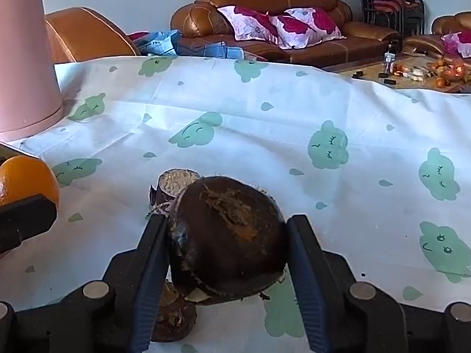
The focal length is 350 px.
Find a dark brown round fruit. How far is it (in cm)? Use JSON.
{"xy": [226, 230], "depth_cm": 10.3}
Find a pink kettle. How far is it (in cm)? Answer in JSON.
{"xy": [10, 85], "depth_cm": 37.3}
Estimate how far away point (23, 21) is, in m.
0.361
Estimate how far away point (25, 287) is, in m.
0.186
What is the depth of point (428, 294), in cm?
17.6
